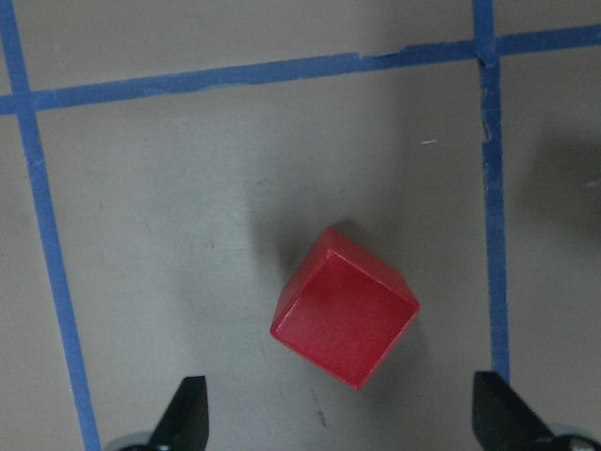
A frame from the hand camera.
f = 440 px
Q: Give the depth of point (207, 23) relative to the camera. Tell me briefly.
A: Depth: 215 mm.
Q: What's the range from the camera to point (264, 248)? Tell me briefly.
A: Close to 235 mm.
Q: What's the distance from my viewpoint to point (339, 358)? Tell me briefly.
A: About 191 mm from the camera.
